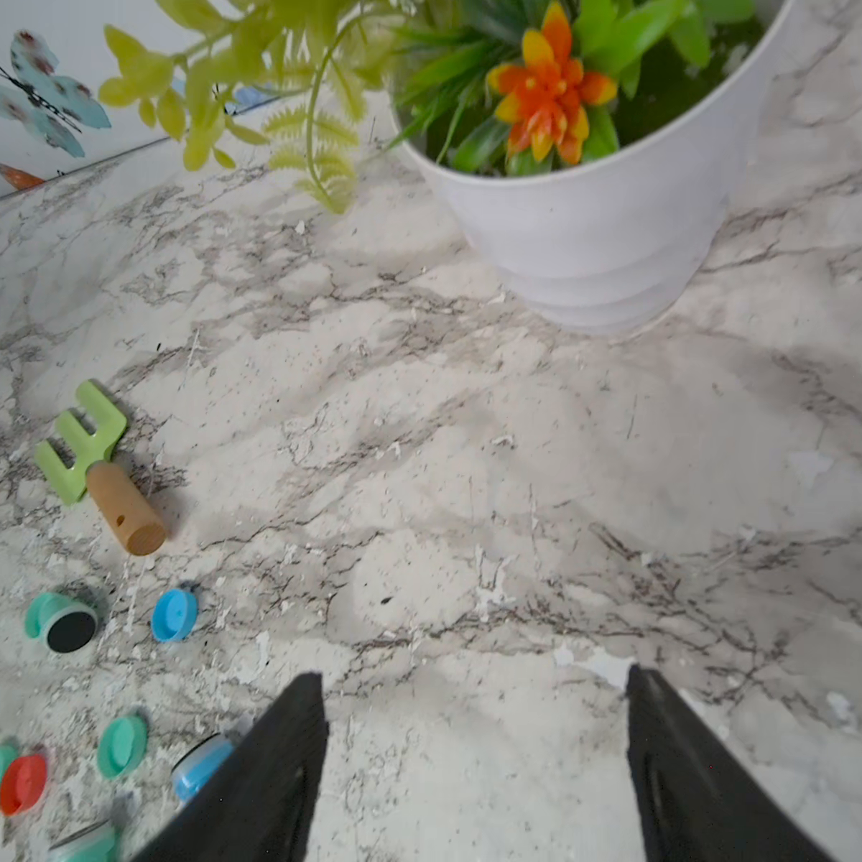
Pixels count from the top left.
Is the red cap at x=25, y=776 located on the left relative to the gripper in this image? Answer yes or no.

Yes.

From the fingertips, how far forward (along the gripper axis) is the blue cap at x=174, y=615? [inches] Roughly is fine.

Estimated 5in.

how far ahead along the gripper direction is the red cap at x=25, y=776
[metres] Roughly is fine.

0.10m more.

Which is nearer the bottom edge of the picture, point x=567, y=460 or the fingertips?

The fingertips are nearer the bottom of the picture than point x=567, y=460.

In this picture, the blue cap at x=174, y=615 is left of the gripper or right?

Left, I think.

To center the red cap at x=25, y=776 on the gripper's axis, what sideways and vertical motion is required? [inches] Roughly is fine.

The gripper should go 10in left and 8in down.

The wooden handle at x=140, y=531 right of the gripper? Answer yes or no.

No.

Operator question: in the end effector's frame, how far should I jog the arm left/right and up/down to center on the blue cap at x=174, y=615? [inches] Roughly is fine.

Move the gripper 7in left and 5in down.

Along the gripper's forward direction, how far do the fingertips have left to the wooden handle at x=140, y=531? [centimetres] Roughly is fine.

16cm ahead.

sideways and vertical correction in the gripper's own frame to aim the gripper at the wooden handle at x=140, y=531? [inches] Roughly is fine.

Go 7in left and 3in down.

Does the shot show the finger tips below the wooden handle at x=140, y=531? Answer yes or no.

Yes.

